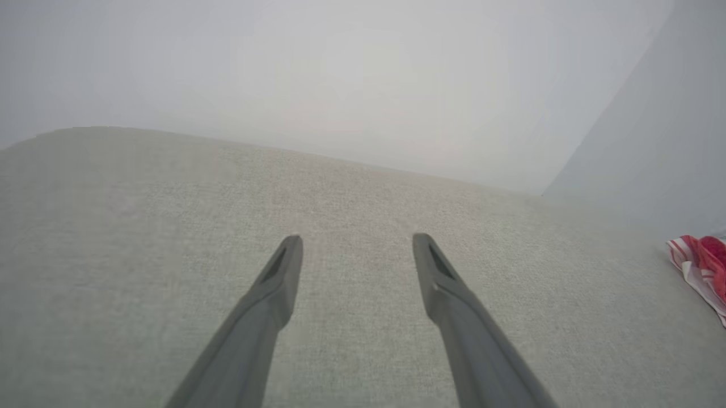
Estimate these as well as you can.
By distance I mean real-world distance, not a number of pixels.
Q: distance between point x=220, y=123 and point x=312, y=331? 18.6 inches
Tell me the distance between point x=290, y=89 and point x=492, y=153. 18.3 inches
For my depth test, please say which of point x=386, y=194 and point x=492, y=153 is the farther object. point x=492, y=153
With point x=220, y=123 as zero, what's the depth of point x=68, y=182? -10.4 inches
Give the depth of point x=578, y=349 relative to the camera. 8.1 inches
